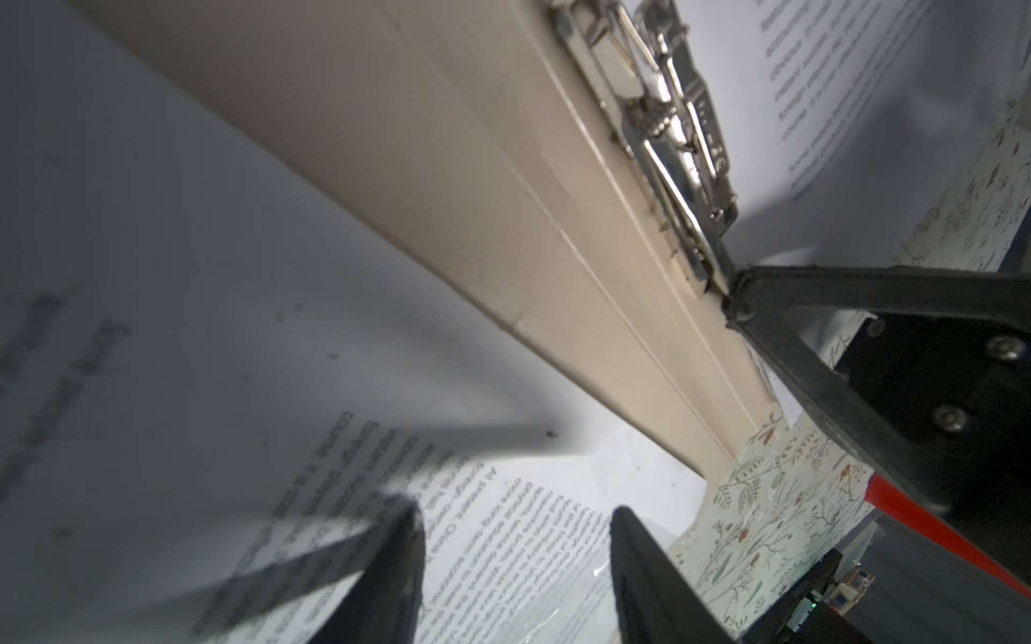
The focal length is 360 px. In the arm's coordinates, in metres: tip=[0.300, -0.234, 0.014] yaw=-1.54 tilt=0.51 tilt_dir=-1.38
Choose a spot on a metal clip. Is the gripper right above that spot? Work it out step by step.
Metal clip: pixel (669, 127)
Where the gripper would land: (501, 513)
Error right in the picture: about 0.042 m
Error up in the picture: about 0.090 m
Picture right, in the arm's axes = (cos(yaw), sin(yaw)) = (cos(-1.54), sin(-1.54)) = (0.031, -1.000)
Picture up, in the arm's axes = (-sin(yaw), cos(yaw)) = (1.000, 0.031)
Move = error right * picture right + error up * picture up = 0.042 * (0.031, -1.000) + 0.090 * (1.000, 0.031) = (0.091, -0.039) m
New position = tip + move = (0.300, -0.234) + (0.091, -0.039) = (0.391, -0.273) m
Length of the move = sqrt(0.091^2 + (-0.039)^2) = 0.099 m
Lined up (within 0.02 m)? 0.099 >= 0.02, so no
